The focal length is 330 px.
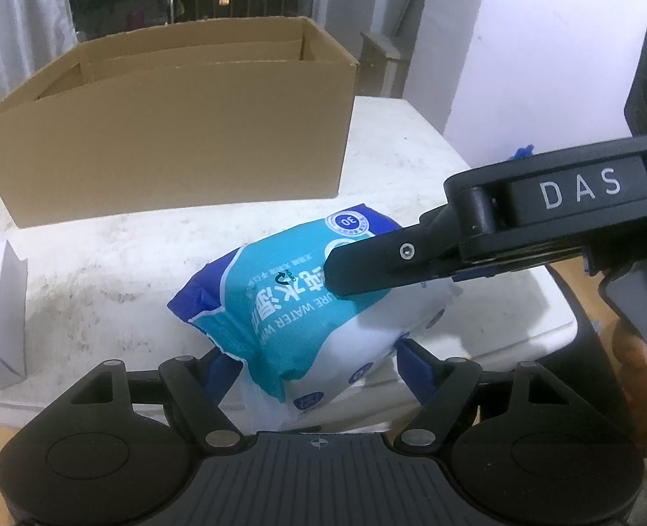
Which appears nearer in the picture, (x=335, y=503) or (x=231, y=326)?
(x=335, y=503)

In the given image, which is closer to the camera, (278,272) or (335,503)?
(335,503)

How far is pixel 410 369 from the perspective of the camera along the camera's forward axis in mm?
117

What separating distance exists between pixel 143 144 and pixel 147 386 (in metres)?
0.167

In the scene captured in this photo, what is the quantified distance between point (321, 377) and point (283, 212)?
5.92 inches

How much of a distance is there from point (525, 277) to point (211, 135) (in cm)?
24.2

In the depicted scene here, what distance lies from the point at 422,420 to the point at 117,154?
0.228 meters

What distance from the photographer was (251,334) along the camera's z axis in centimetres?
11.2

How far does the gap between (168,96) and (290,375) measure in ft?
0.562

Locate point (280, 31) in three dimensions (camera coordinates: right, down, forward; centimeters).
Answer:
(-4.8, -26.0, 31.0)

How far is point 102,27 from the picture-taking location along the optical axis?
82.8cm

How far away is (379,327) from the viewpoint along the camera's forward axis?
116 millimetres

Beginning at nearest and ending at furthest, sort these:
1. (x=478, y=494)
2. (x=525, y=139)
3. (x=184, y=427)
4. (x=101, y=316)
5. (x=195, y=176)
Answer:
(x=478, y=494) < (x=184, y=427) < (x=101, y=316) < (x=195, y=176) < (x=525, y=139)

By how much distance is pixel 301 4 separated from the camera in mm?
1619

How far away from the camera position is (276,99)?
0.186m

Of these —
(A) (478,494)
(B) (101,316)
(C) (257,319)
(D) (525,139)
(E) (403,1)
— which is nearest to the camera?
(A) (478,494)

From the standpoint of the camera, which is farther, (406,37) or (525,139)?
(406,37)

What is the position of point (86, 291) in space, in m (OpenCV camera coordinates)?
(-0.147, 0.017, 0.170)

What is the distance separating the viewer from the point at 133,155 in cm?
19.1

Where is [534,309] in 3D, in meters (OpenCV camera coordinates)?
(0.148, 0.032, 0.200)

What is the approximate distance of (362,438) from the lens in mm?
62

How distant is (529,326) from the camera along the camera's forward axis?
190mm

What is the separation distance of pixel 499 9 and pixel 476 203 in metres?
0.910
